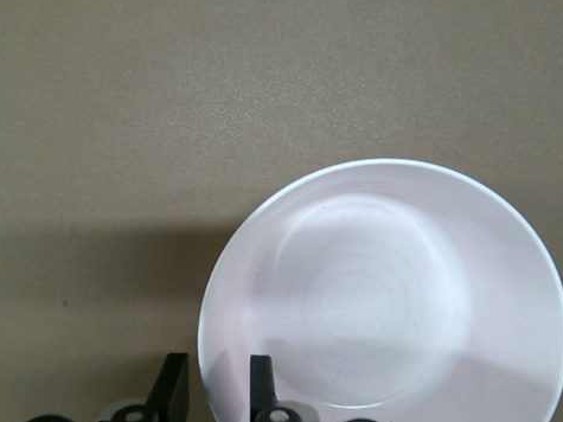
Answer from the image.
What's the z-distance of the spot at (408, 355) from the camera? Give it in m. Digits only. 0.194
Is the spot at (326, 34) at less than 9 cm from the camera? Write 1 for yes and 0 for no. 0
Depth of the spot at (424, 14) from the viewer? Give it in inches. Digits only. 7.5
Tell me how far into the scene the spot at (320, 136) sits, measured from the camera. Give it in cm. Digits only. 18.9
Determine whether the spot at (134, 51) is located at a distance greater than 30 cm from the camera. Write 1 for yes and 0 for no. 0
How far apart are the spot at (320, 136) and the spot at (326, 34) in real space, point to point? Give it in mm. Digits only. 41
